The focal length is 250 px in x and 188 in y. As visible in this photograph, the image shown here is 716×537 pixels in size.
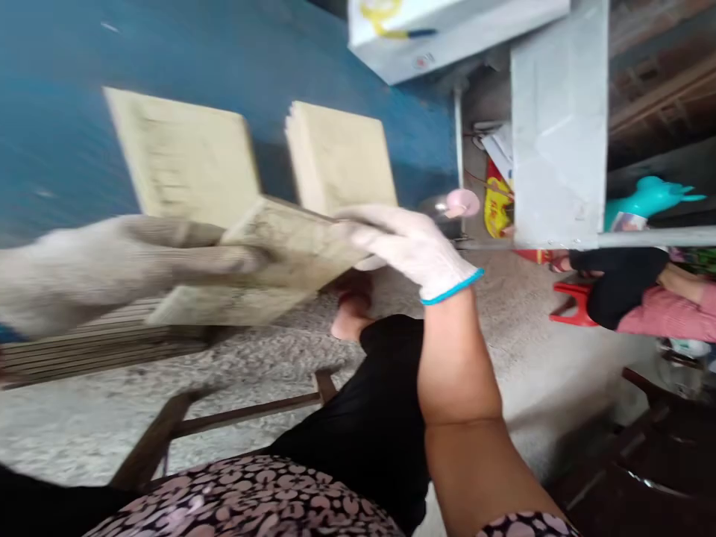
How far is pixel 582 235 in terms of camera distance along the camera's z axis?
0.894 feet

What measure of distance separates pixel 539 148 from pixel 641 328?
99.7 cm

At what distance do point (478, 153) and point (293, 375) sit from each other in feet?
3.285

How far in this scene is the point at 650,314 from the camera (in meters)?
0.618

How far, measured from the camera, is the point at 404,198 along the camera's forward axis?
0.525 meters

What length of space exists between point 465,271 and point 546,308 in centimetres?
109.5

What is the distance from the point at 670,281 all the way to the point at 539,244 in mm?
773

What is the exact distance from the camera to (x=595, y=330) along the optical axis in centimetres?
115.5

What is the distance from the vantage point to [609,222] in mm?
759

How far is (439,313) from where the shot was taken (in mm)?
232

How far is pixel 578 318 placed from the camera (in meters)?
0.868

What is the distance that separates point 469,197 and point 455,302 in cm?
29.8

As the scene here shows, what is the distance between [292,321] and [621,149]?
1.489 m

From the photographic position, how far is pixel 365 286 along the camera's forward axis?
0.688 m

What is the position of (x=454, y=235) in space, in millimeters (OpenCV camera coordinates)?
(222, -103, 560)

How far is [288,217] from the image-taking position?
21.2 centimetres

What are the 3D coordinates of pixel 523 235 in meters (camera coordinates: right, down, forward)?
(0.270, -0.073, 0.359)

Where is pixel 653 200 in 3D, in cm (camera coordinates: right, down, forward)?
(110.2, -34.8, 64.5)
